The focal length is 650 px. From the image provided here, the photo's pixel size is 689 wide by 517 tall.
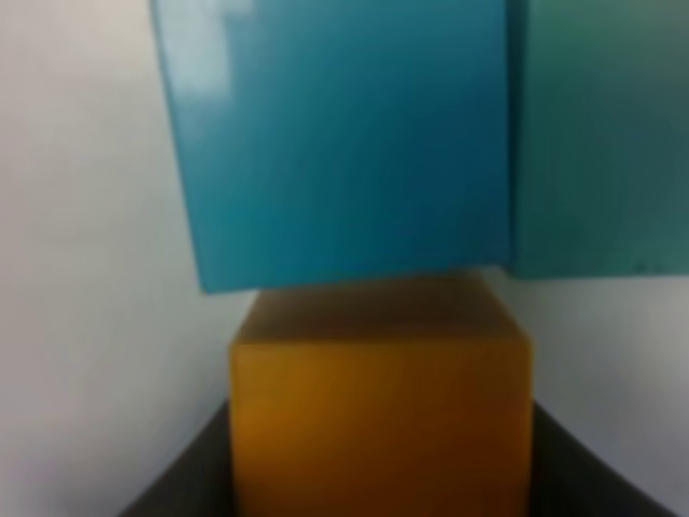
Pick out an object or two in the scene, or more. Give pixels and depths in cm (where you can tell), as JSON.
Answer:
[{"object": "orange cube", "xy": [380, 415], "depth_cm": 9.5}, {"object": "blue cube", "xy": [339, 140]}]

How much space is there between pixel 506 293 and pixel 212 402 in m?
0.061

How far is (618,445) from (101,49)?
10.9 centimetres

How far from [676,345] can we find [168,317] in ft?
0.334

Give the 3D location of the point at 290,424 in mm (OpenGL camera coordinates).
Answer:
(-8, -24, -95)

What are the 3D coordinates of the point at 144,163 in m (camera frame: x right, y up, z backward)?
(-0.035, 0.017, -0.114)

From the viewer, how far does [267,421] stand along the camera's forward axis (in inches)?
3.76

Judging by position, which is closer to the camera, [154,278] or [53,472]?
[53,472]

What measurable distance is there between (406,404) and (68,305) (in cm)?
6.6

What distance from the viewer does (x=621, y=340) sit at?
13.2 centimetres

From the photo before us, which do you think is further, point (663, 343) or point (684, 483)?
point (663, 343)

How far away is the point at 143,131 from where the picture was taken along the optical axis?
11.3 centimetres

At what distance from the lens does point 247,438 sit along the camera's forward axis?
9.6 cm

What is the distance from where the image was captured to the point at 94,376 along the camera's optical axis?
0.124m

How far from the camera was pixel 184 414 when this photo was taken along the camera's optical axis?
0.420ft

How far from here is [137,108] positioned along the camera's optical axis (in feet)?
0.366

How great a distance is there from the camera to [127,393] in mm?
126
